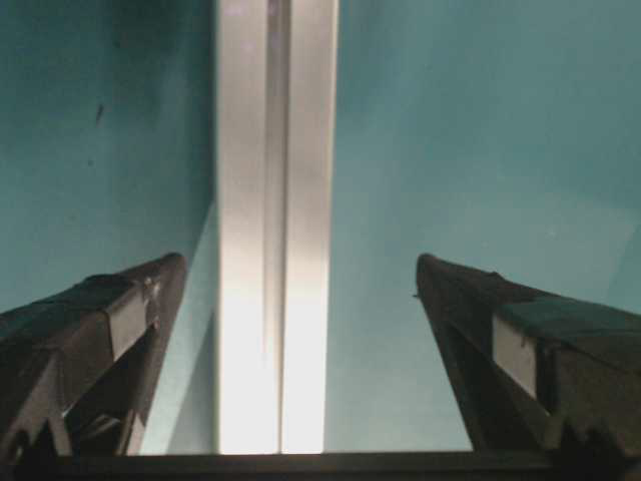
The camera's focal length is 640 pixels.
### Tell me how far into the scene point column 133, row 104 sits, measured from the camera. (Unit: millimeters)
~215 mm

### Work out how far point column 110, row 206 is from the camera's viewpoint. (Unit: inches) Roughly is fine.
~9 in

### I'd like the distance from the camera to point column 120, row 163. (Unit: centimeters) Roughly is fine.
~22 cm

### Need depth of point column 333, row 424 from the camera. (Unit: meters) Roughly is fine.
~0.25 m

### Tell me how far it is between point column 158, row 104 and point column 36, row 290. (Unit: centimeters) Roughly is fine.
~8 cm

